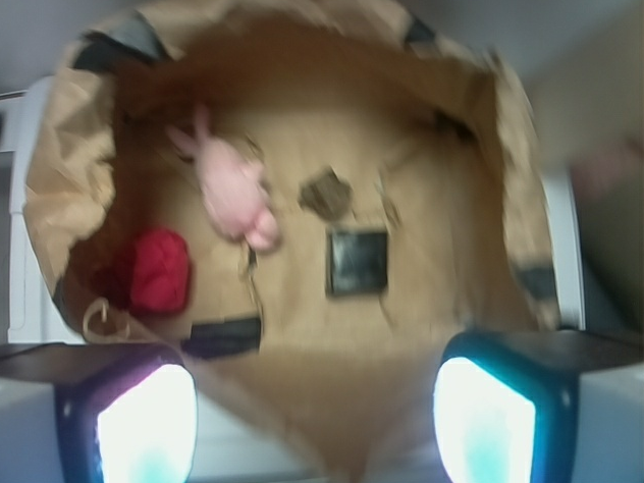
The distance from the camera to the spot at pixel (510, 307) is 184 millimeters.
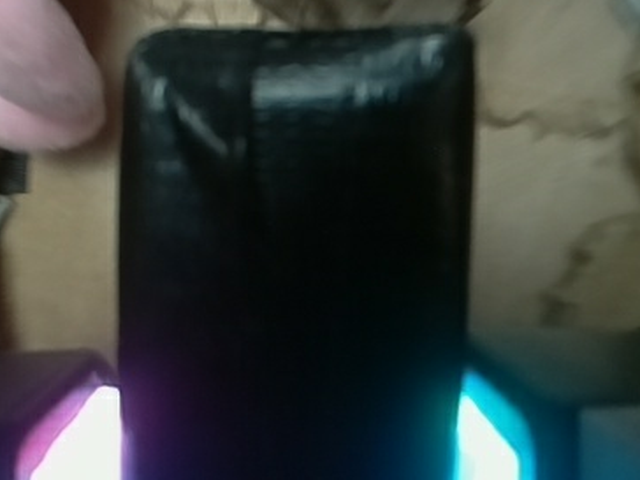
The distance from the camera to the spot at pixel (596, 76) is 98 millimeters.
